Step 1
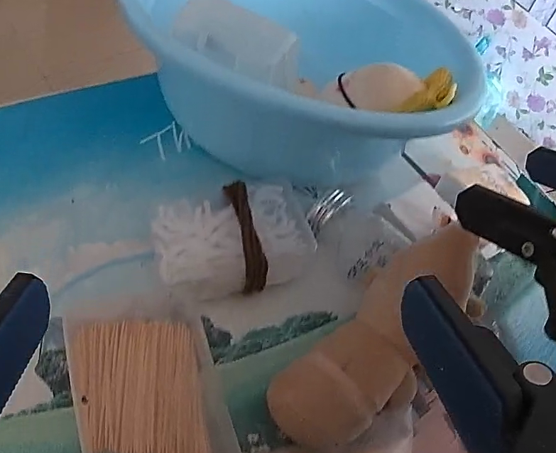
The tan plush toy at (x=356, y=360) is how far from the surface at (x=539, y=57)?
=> 140.2cm
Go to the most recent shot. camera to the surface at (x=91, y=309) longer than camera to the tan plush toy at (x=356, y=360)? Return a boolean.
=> true
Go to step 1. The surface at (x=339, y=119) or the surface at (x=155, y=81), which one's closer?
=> the surface at (x=339, y=119)
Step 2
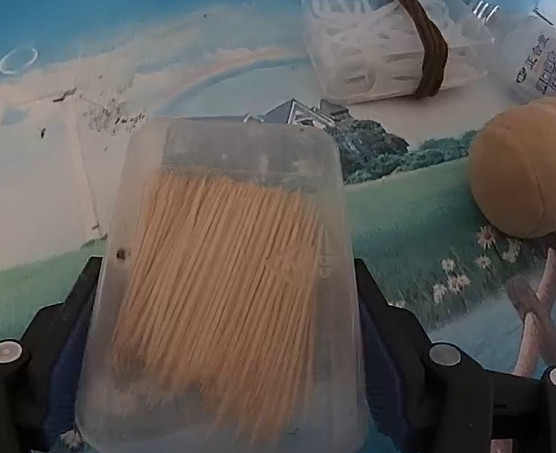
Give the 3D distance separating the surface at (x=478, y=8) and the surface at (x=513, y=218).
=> 12.0cm
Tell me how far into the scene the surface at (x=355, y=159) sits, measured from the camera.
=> 15.9cm
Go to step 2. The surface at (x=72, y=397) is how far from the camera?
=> 7.9cm
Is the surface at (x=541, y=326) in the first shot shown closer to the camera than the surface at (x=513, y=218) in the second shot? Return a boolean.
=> false
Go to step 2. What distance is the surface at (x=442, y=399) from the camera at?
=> 7.3cm
